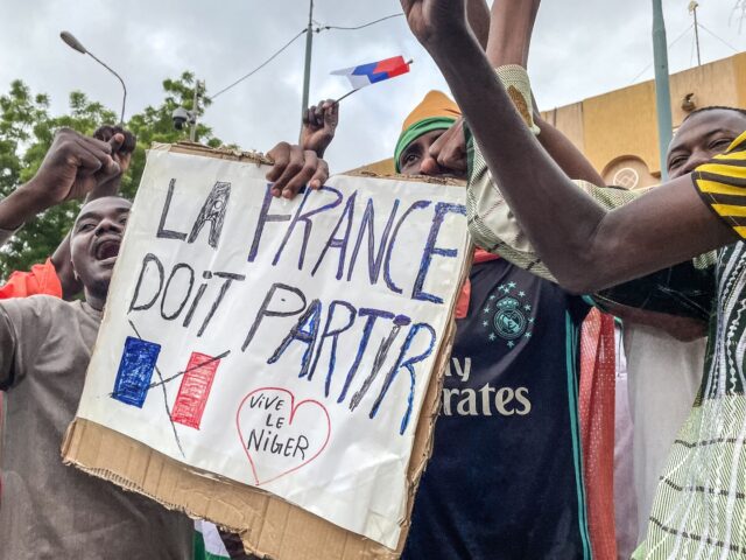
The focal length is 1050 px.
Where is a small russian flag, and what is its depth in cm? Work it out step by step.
Pixel: (374, 71)
Opposite edges: (333, 75), (410, 63)
Span in pixels = sqrt((410 - 333)^2 + (75 - 63)^2) = 78 px
Real span ≈ 19.0 cm
Depth = focal length * real span / span in pixels = 1050 * 19.0 / 78 = 255.8 cm
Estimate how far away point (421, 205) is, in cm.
89.4
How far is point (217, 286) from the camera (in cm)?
93.8
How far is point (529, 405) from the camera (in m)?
0.899
